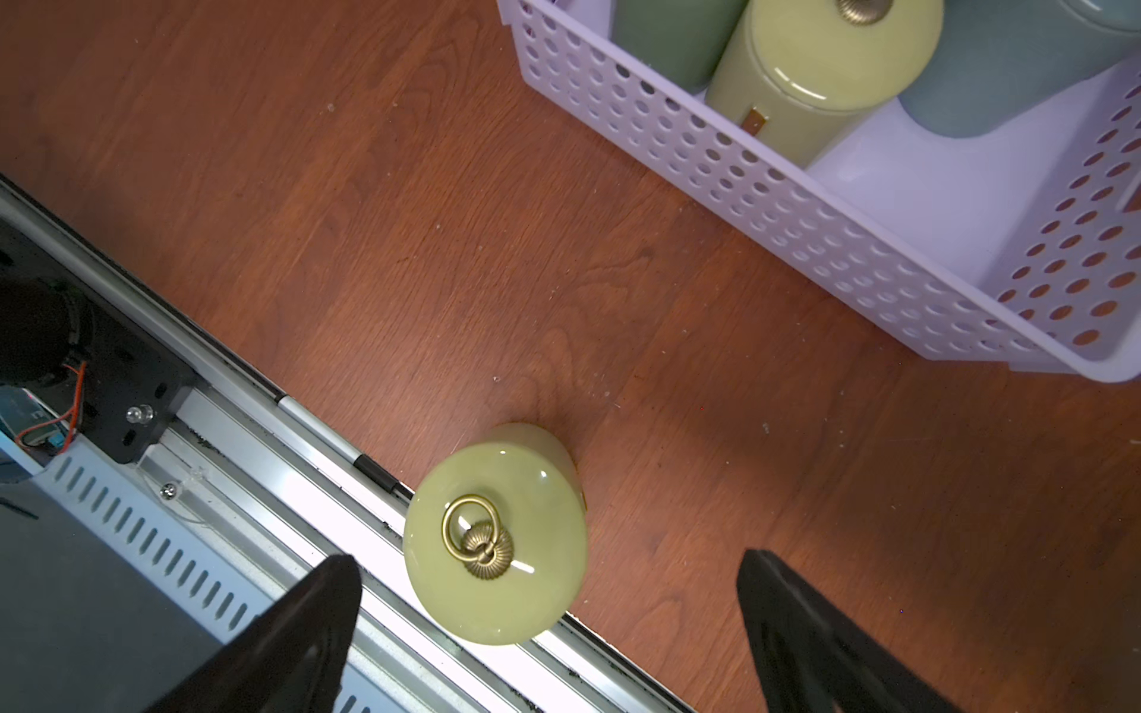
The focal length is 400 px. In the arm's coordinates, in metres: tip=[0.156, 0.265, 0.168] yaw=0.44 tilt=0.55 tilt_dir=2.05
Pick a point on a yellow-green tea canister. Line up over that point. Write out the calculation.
Yellow-green tea canister: pixel (494, 536)
Where the gripper would land: (558, 497)
Offset right in the image ~ -0.024 m
Offset up in the image ~ -0.012 m
Image right, in the arm's axes = (cos(yaw), sin(yaw)) = (cos(0.44), sin(0.44)) = (0.905, 0.426)
Image up, in the arm's axes = (-sin(yaw), cos(yaw)) = (-0.426, 0.905)
Move = offset right * image right + offset up * image up = -0.024 * (0.905, 0.426) + (-0.012) * (-0.426, 0.905) = (-0.017, -0.021) m
New position = tip + move = (0.156, 0.265) + (-0.017, -0.021) = (0.139, 0.244) m
Length of the move = sqrt((-0.017)**2 + (-0.021)**2) = 0.027 m
Lined up to begin with (within 0.02 m)? 0.027 >= 0.02, so no
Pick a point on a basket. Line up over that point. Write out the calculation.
Basket: pixel (741, 185)
Where the gripper would land: (558, 497)
Offset right in the image ~ 0.096 m
Offset up in the image ~ 0.142 m
Image right, in the arm's axes = (cos(yaw), sin(yaw)) = (cos(0.44), sin(0.44)) = (0.905, 0.426)
Image up, in the arm's axes = (-sin(yaw), cos(yaw)) = (-0.426, 0.905)
Move = offset right * image right + offset up * image up = 0.096 * (0.905, 0.426) + 0.142 * (-0.426, 0.905) = (0.026, 0.169) m
New position = tip + move = (0.156, 0.265) + (0.026, 0.169) = (0.182, 0.434) m
Length of the move = sqrt(0.026**2 + 0.169**2) = 0.171 m
Lined up to begin with (within 0.02 m)? 0.171 >= 0.02, so no
